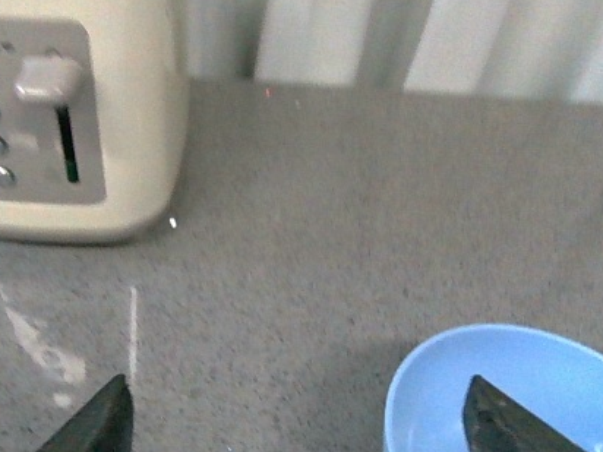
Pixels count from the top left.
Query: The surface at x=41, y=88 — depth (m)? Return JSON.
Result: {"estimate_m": 0.277}
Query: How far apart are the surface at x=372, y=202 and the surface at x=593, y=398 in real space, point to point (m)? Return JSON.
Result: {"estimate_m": 0.223}
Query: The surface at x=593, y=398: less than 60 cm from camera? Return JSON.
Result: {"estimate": true}
